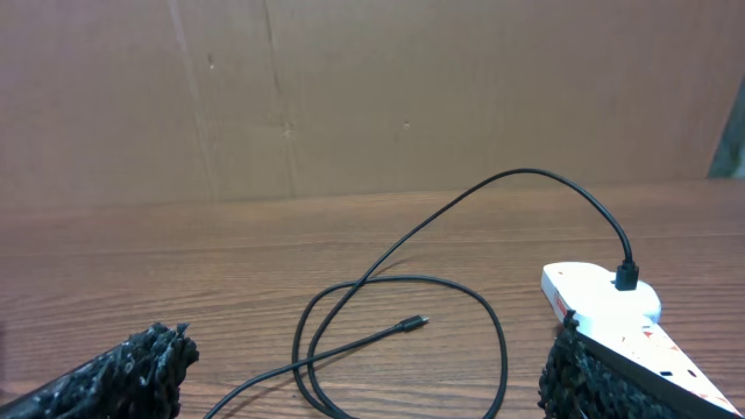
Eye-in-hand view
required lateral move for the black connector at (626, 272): right
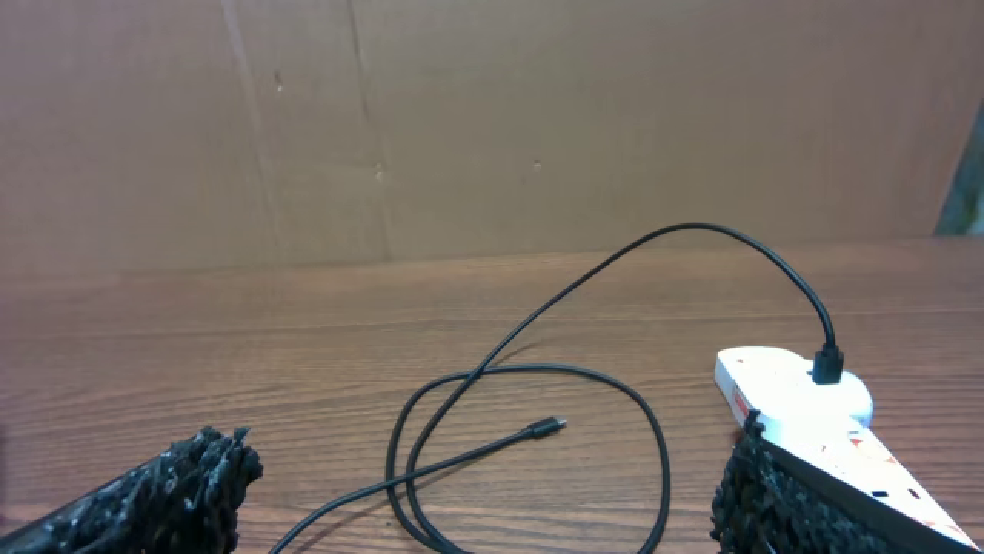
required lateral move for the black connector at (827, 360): right
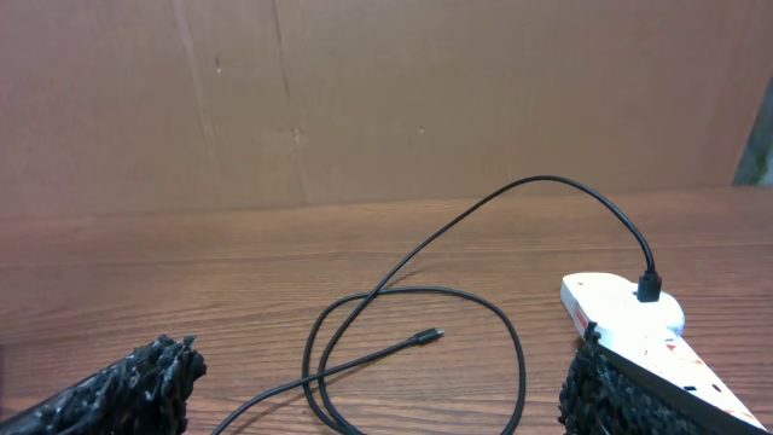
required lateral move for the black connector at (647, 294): right
